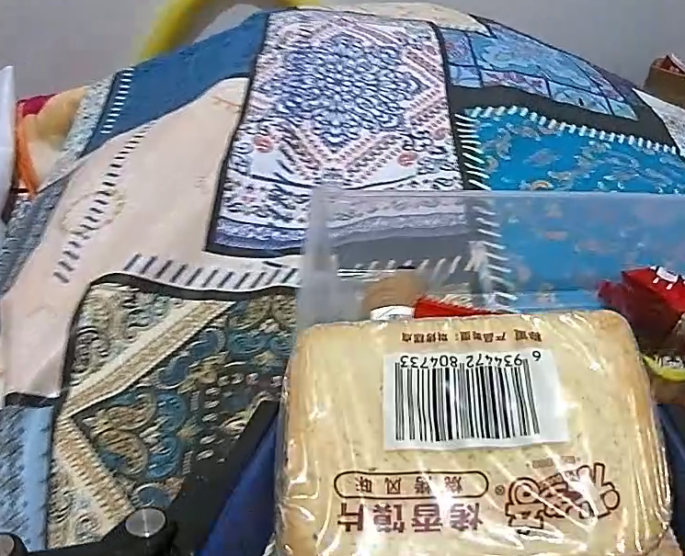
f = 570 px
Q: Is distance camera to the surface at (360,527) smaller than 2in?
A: no
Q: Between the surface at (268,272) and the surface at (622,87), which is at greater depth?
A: the surface at (622,87)
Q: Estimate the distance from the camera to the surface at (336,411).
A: about 4.1in
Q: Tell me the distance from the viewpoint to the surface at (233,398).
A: about 11.1in
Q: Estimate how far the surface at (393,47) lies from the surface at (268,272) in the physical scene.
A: about 9.9in
